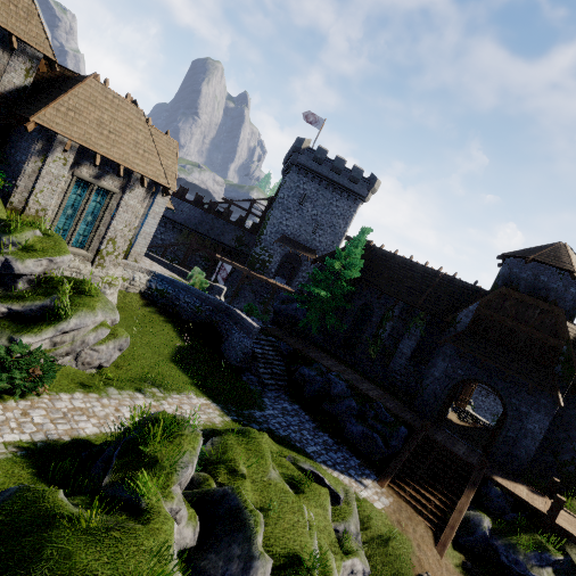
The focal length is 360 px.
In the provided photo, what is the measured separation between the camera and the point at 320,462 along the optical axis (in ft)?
52.4

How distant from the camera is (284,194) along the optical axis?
44.4 m

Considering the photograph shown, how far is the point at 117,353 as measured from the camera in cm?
1489

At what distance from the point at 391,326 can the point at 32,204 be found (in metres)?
22.7

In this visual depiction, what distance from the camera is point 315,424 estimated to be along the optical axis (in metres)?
19.4

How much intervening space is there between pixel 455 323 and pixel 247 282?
27.8 metres

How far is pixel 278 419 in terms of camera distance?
18.0 meters

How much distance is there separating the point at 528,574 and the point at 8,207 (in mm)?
26002

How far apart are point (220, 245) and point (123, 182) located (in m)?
27.0

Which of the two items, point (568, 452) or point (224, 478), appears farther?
point (568, 452)

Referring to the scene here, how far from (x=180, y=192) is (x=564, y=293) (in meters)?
39.7

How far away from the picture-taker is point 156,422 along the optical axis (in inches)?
390

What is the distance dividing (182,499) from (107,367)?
25.0 ft

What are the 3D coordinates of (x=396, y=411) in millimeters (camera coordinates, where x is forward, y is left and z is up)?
(20841, -6164, -6914)

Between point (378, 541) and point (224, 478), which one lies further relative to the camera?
point (378, 541)

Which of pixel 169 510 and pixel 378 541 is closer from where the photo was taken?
pixel 169 510

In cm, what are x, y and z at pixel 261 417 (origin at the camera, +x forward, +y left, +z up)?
(1746, 124, -602)

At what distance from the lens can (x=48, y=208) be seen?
55.6ft

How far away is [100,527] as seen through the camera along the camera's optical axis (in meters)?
6.68

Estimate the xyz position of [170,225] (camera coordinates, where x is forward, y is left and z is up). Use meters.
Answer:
(44.92, 14.52, 7.79)

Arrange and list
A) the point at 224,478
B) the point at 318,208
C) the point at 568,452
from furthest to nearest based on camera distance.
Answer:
the point at 318,208, the point at 568,452, the point at 224,478

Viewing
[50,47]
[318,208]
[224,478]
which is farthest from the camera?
[318,208]

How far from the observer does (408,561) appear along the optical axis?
528 inches
